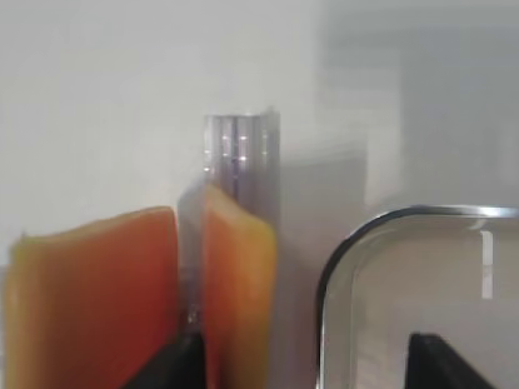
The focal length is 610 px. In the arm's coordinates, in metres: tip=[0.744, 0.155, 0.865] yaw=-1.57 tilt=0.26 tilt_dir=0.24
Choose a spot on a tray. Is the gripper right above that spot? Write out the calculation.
Tray: at (332, 273)
Where the gripper would land: (317, 278)
Gap right in the picture ≈ 0.004 m
Gap up in the picture ≈ 0.002 m
Picture right, in the arm's axes = (cos(yaw), sin(yaw)) = (cos(-1.57), sin(-1.57)) = (0.001, -1.000)
Picture up, in the arm's axes = (-sin(yaw), cos(yaw)) = (1.000, 0.001)
Move = gap right × picture right + gap up × picture up = 0.004 × (0.001, -1.000) + 0.002 × (1.000, 0.001) = (0.002, -0.004) m
Target = tip + move = (0.744, 0.155) + (0.002, -0.004) = (0.746, 0.151) m
Length of the move = √(0.002² + (-0.004)²) = 0.004 m
Lined up (within 0.02 m)? 0.004 < 0.02, so yes
